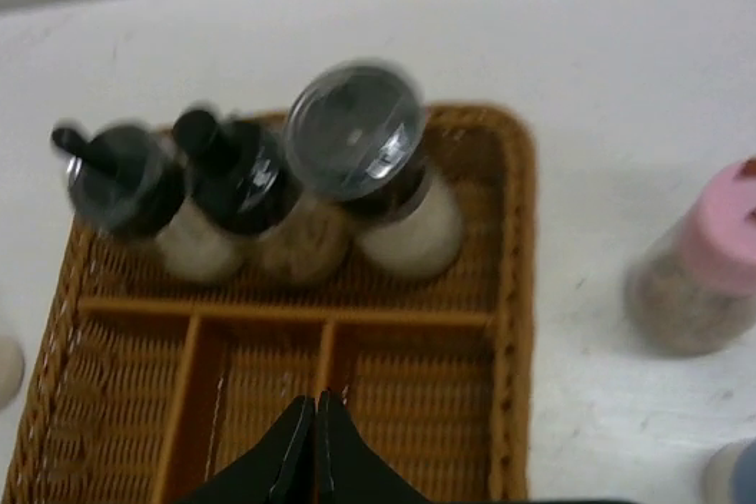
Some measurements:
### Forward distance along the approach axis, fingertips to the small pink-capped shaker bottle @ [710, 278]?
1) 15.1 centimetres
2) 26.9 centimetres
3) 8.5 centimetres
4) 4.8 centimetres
3) 8.5 centimetres

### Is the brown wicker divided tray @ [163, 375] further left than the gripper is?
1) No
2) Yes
2) Yes

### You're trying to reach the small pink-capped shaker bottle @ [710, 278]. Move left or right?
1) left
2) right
2) right

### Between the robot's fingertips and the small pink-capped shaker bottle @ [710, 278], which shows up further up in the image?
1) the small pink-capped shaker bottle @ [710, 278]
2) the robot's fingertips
1) the small pink-capped shaker bottle @ [710, 278]

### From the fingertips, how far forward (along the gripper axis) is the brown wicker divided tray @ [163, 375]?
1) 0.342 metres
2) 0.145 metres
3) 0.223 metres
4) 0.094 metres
2) 0.145 metres

